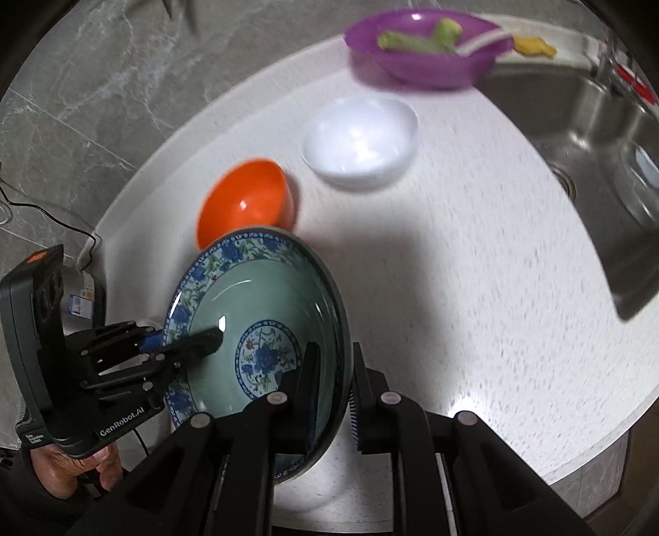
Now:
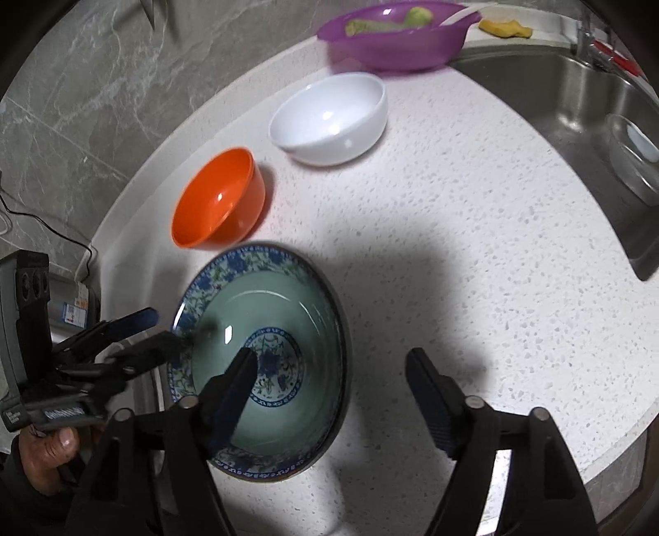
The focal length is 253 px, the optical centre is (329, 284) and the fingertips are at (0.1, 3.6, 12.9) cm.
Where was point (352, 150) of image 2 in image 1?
[382, 180]
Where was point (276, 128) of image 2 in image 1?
[309, 149]
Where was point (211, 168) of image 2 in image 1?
[235, 176]
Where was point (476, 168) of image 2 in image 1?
[492, 206]
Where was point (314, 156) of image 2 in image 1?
[343, 180]
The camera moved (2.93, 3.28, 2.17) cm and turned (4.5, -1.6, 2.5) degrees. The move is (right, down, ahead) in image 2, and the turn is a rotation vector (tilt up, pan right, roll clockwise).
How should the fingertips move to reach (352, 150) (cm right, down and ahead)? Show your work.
Same point in image 1: (382, 180)
Lens distortion: too large to triangulate
Depth ~ 18.8 cm
Right of the camera ~ 1.9 cm
Down from the camera ~ -11.1 cm
Offset = (right, down, depth) - fingertips = (1.9, -11.1, 18.8) - (0.1, 3.6, 12.9) = (1.8, -14.7, 5.9) cm
Between the fingers? no
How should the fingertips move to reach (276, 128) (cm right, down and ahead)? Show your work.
Same point in image 1: (309, 149)
Lens distortion: too large to triangulate
Depth ~ 20.6 cm
Right of the camera ~ -5.1 cm
Down from the camera ~ -15.1 cm
Offset = (right, down, depth) - fingertips = (-5.1, -15.1, 20.6) - (0.1, 3.6, 12.9) = (-5.2, -18.7, 7.7) cm
Between the fingers? no
